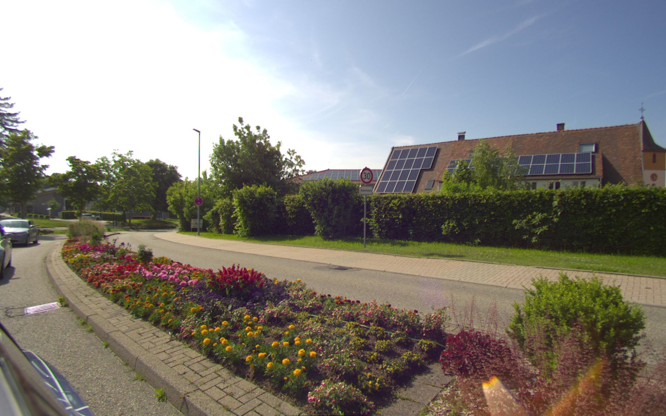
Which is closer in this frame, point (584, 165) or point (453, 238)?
point (453, 238)

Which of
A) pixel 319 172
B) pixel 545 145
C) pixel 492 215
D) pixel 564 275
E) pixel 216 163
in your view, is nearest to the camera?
pixel 564 275

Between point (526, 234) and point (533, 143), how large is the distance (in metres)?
22.7

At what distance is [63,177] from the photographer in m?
42.7

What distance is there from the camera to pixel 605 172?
26.3 meters

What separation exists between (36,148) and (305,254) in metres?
33.5

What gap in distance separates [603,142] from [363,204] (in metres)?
23.5

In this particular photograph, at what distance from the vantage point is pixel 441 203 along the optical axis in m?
14.8

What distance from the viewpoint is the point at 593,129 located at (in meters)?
29.3

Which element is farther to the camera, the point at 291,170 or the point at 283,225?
the point at 291,170

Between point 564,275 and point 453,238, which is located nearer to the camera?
point 564,275

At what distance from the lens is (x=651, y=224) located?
10.7 metres

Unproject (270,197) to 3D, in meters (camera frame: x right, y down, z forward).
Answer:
(-3.34, -0.51, 19.92)

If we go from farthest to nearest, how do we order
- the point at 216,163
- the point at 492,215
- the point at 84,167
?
the point at 84,167 > the point at 216,163 > the point at 492,215

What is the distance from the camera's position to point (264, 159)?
27.7 metres

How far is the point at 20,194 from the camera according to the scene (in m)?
30.1

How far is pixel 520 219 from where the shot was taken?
1284cm

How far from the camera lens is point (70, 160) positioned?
45.2 m

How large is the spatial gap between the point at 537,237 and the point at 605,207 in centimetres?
219

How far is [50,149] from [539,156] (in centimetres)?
4449

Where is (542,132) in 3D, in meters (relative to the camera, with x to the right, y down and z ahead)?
(19.61, -6.59, 31.58)

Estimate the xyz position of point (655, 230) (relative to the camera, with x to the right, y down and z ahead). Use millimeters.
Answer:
(10029, 712, 10586)

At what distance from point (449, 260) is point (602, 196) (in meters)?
5.90
